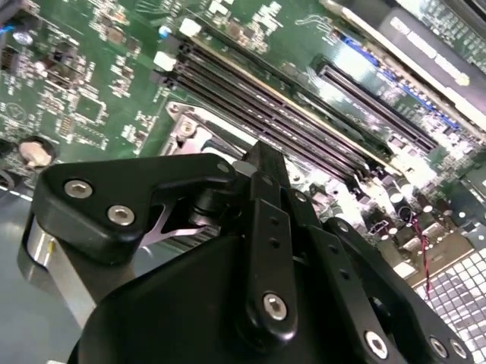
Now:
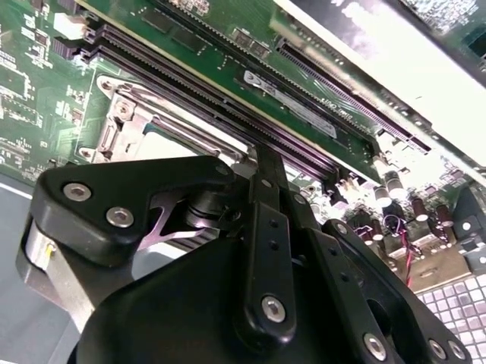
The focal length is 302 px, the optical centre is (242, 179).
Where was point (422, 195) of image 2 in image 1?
[424, 191]
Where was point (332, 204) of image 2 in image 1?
[358, 200]
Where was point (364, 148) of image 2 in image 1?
[382, 150]
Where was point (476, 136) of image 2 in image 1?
[481, 111]
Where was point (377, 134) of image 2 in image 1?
[388, 141]
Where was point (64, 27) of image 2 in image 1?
[163, 62]
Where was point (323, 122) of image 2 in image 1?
[352, 129]
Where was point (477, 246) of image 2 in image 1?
[474, 226]
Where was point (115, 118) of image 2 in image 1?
[177, 137]
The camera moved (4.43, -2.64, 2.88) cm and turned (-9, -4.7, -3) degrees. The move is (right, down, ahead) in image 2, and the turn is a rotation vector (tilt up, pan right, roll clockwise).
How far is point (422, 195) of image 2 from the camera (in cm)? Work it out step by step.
Match in image 1: (424, 191)
Lens distortion: small
With the camera's turn undone = (424, 191) rotated by (9, 4.7, 3) degrees = (461, 154)
Parallax in y = 154 - 195 = -41 px
Pixels from centre = 154 - 179 = -25 px
Depth = (focal length * move down - pixels from centre * move ahead) / parallax = (302 * (-2.64) - (-25) * 2.88) / (-41) = (-797.28 - (-72)) / (-41) = -725.28 / (-41) = 17.7 cm
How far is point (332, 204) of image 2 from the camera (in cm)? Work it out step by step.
Match in image 1: (358, 200)
Lens distortion: small
With the camera's turn undone = (358, 200) rotated by (9, 4.7, 3) degrees = (387, 159)
Parallax in x = 387 - 332 = 55 px
Pixels from centre = 387 - 242 = 145 px
Depth = (focal length * move right - pixels from centre * move ahead) / parallax = (302 * 4.43 - 145 * 2.88) / 55 = (1337.86 - 417.6) / 55 = 920.26 / 55 = 16.7 cm
